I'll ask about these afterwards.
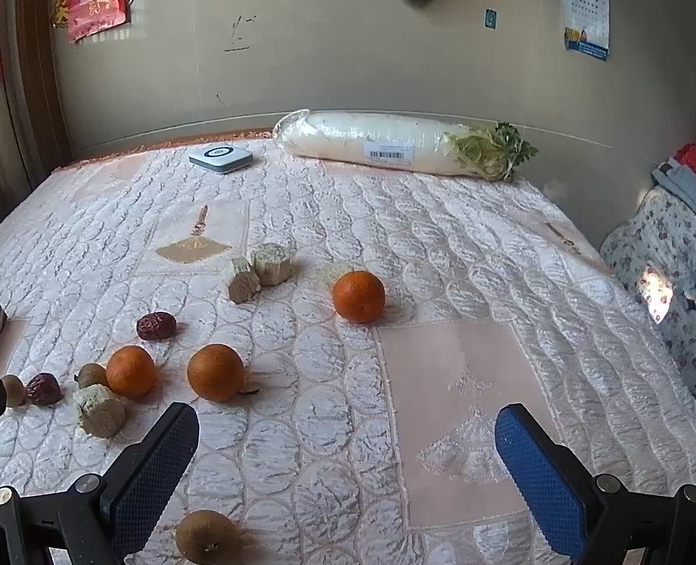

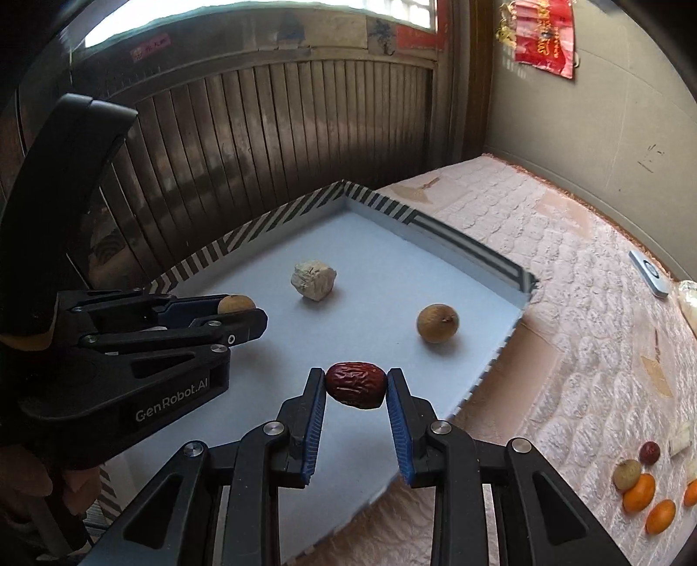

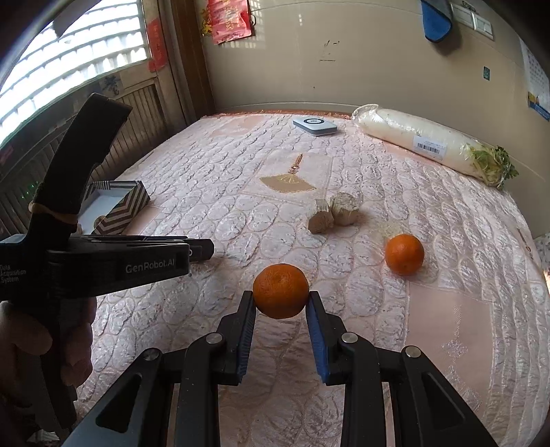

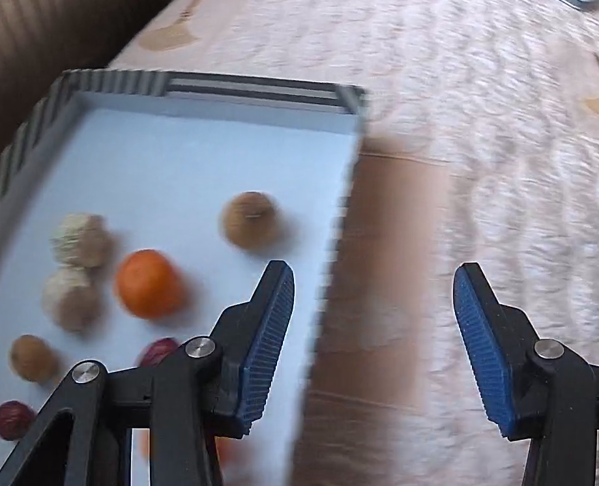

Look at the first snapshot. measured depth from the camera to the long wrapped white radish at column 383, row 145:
405 mm.
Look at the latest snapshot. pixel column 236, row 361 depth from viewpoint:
83 mm.
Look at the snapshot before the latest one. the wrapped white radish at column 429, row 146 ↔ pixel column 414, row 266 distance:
255 mm.
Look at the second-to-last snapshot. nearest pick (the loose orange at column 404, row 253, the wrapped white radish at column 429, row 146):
The loose orange.
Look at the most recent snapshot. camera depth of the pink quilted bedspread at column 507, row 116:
223 mm.
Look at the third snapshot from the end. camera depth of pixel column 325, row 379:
114 mm.
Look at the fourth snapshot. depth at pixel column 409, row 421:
151 mm.
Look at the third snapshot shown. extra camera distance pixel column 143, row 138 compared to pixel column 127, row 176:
151 mm.
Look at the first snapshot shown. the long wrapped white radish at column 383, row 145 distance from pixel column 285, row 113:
413 mm.
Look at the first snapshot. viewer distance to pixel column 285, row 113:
713 mm.
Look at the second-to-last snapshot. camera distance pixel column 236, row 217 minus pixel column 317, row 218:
38 mm.
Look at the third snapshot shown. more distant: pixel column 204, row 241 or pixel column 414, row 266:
Pixel column 204, row 241.
